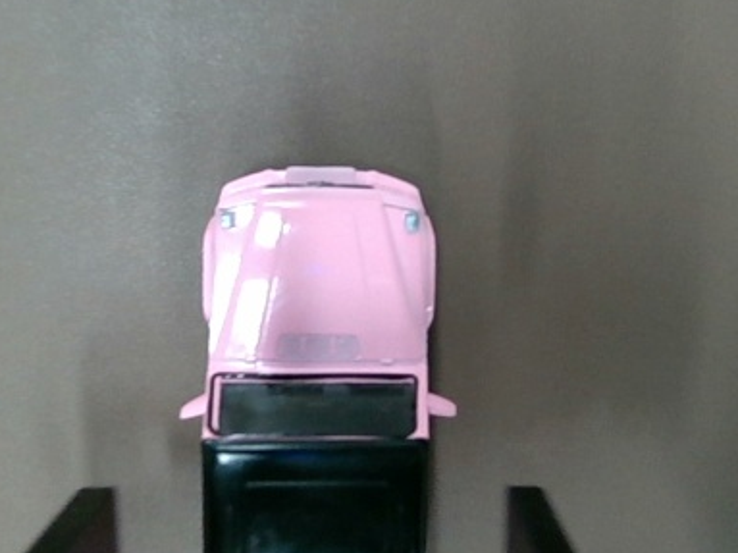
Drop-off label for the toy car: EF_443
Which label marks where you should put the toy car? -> EF_443
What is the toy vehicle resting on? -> A plain grey surface.
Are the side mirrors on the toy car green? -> No, they're pink.
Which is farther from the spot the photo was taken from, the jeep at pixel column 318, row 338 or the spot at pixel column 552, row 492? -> The more distant is the spot at pixel column 552, row 492.
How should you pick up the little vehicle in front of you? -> Close your fingers gently on both sides of its body, keeping clear of the protruding mirrors.
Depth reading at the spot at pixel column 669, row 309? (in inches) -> The camera is 7.5in from the spot at pixel column 669, row 309.
